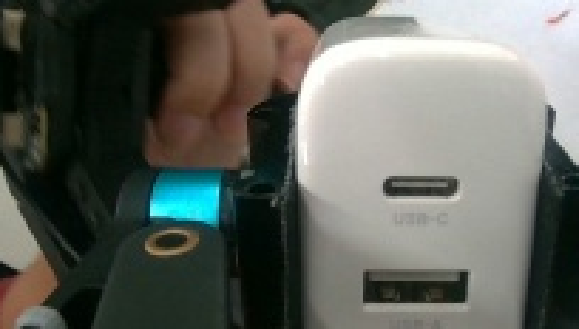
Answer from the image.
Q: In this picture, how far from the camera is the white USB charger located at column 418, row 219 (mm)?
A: I'd say 86 millimeters.
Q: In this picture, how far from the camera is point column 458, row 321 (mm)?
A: I'd say 91 millimeters.
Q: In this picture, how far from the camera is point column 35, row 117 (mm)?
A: I'd say 174 millimeters.
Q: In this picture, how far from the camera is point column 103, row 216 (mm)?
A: I'd say 163 millimeters.
